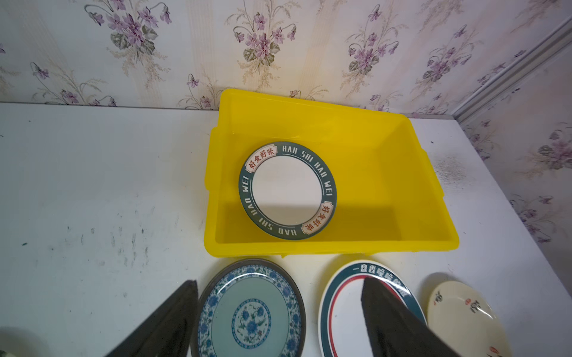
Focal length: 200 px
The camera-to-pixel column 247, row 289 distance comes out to 29.1 centimeters.
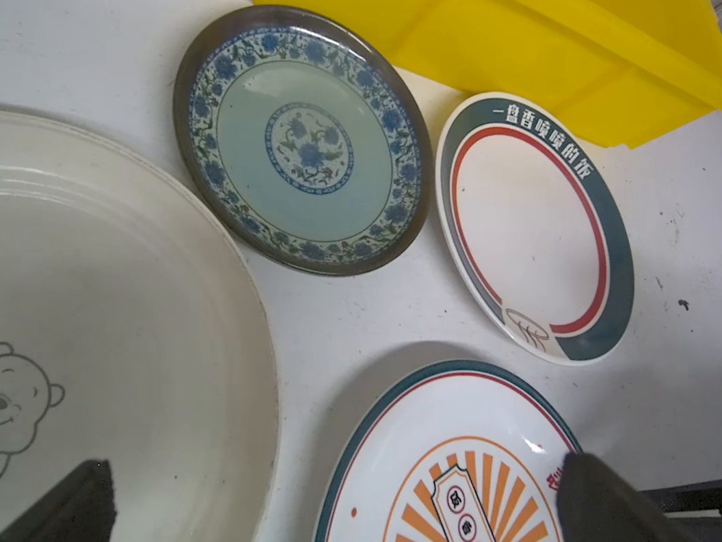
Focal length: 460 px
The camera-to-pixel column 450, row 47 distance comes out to 29.0 centimeters.
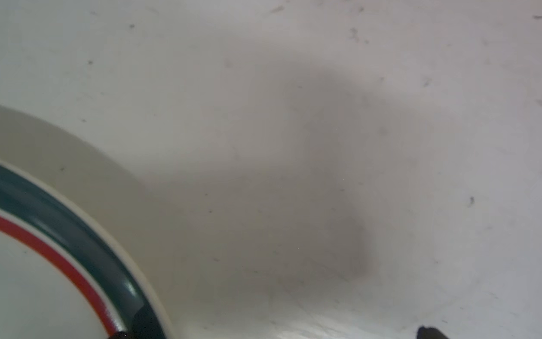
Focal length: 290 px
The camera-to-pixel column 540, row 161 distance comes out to 11.9 centimeters.
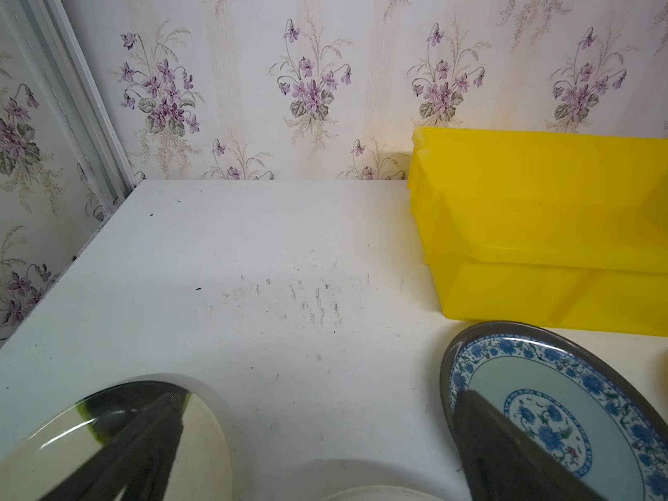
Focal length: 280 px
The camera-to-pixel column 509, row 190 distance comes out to 42.5 centimeters.
